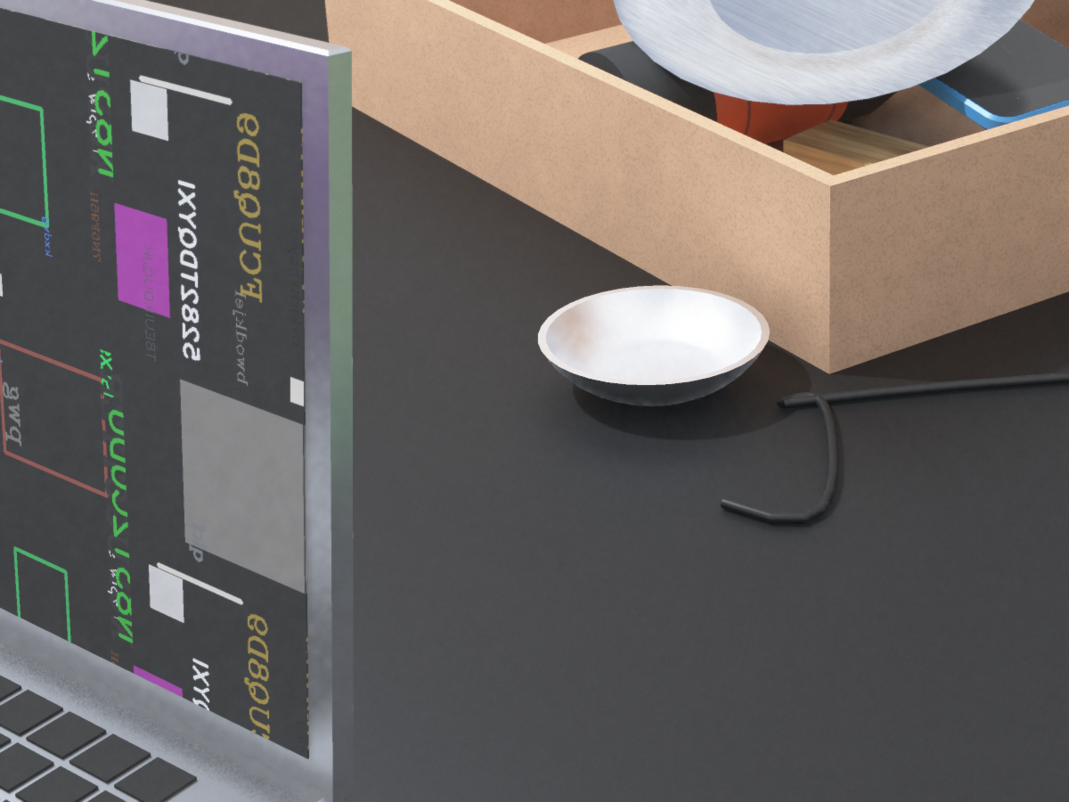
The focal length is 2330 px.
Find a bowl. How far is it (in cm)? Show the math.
Position in the image: (654, 343)
Edges: (540, 345), (763, 345)
Span in the image = 763 - 540 = 223 px
Real span ≈ 8.2 cm
Depth = focal length · real span / span in the image = 2330 · 8.2 / 223 = 85.7 cm
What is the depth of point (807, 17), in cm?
102.6
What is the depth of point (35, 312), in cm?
65.7
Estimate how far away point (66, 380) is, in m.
0.656
